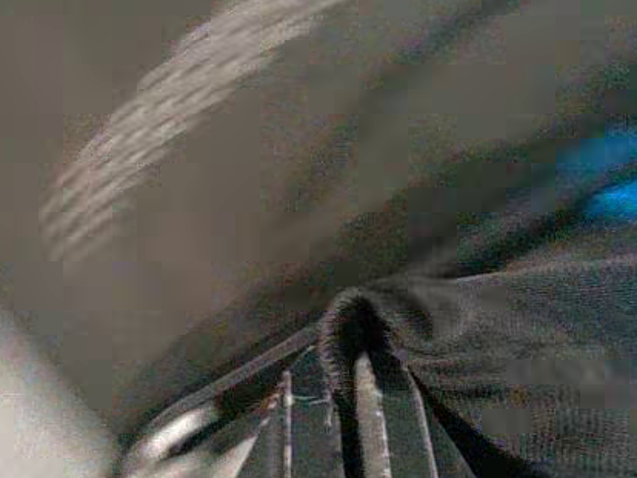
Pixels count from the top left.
How far back from the lens is the point at (x=150, y=188)?
Answer: Approx. 26.6 cm
Quick one: the point at (x=139, y=157) or the point at (x=330, y=385), which is farther out from the camera?
Answer: The point at (x=139, y=157)
How much farther into the scene does the point at (x=143, y=461) lie than the point at (x=451, y=85)?
Answer: Approx. 7.2 cm
The point at (x=139, y=157) and the point at (x=139, y=438): distance?
Answer: Approx. 16.6 cm
16 cm — is the point at (x=476, y=323) closer than that to the camera?
Answer: Yes
distance camera the point at (x=139, y=438)
Answer: Approx. 33.6 cm
